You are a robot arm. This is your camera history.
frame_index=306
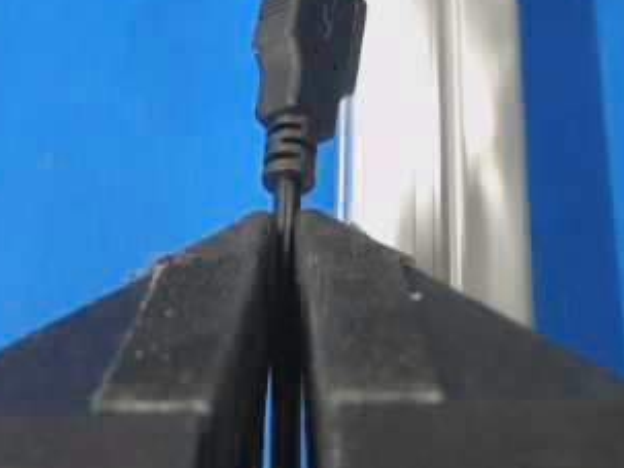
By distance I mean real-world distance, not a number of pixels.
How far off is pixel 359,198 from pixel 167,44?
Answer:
6.2 cm
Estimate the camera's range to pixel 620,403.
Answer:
9.2 cm
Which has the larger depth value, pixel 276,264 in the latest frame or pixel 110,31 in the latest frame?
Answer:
pixel 110,31 in the latest frame
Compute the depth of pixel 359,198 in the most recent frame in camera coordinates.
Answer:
22.1 cm
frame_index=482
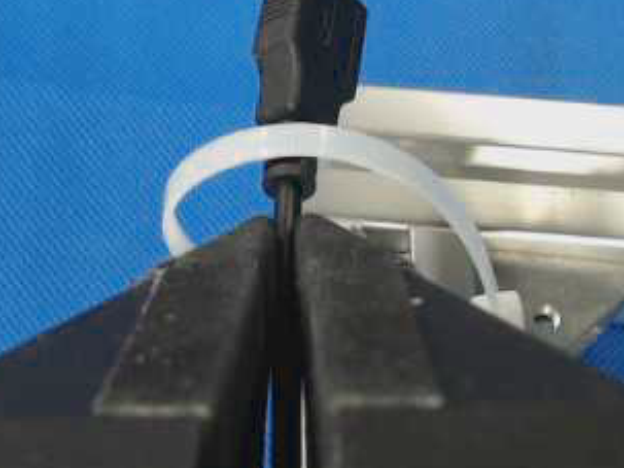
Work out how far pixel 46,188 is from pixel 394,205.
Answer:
7.0 cm
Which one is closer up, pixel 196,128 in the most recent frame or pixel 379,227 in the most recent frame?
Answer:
pixel 379,227 in the most recent frame
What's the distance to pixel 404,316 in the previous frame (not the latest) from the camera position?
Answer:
11.3 cm
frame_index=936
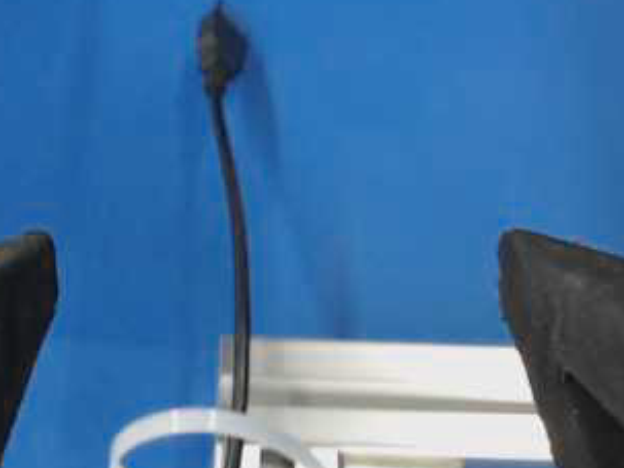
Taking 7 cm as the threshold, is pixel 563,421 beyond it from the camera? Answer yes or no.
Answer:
yes
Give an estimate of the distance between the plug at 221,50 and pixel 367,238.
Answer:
7.1 cm
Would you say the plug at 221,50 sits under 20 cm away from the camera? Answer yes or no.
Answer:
no
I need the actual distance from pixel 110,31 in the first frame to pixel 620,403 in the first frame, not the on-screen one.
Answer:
18.7 cm
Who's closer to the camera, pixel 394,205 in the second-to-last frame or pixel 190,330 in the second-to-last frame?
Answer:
pixel 190,330 in the second-to-last frame
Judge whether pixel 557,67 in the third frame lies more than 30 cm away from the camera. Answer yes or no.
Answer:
yes
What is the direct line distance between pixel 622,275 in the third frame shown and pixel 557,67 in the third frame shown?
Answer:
29.8 cm
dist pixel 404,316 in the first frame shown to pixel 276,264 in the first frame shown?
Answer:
3.5 cm
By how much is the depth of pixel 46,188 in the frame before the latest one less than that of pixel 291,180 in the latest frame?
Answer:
13.7 cm
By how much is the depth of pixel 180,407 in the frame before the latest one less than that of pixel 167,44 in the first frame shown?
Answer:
16.6 cm
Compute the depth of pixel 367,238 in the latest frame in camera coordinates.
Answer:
37.4 cm
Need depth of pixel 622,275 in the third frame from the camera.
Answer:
12.9 cm
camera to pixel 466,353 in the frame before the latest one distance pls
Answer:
10.5 cm
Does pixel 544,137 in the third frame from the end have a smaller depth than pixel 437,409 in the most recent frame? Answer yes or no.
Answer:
yes
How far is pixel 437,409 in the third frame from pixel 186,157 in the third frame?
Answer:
11.7 cm
